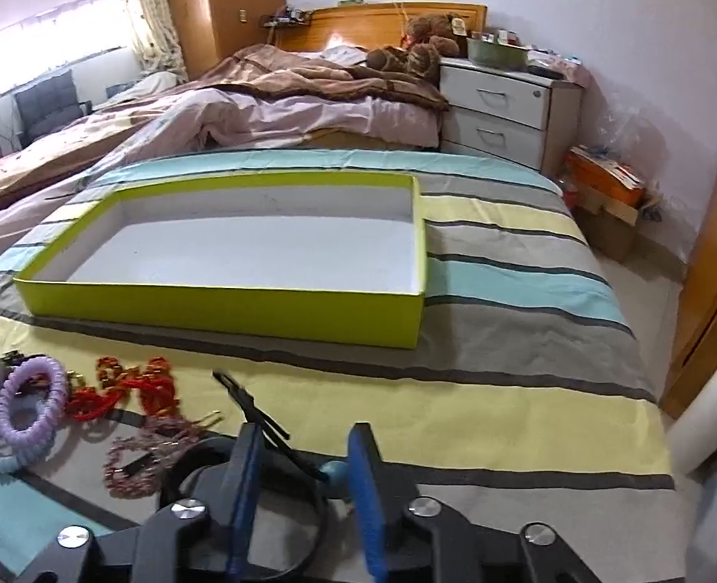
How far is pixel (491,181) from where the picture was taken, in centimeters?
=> Approx. 36.5 centimeters
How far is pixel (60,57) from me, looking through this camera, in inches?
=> Approx. 69.9 inches
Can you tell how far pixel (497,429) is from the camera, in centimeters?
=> Approx. 15.3 centimeters
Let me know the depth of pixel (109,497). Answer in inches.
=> Approx. 4.7 inches
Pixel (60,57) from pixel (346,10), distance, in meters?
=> Approx. 2.058 meters
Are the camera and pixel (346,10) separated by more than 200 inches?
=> Nope
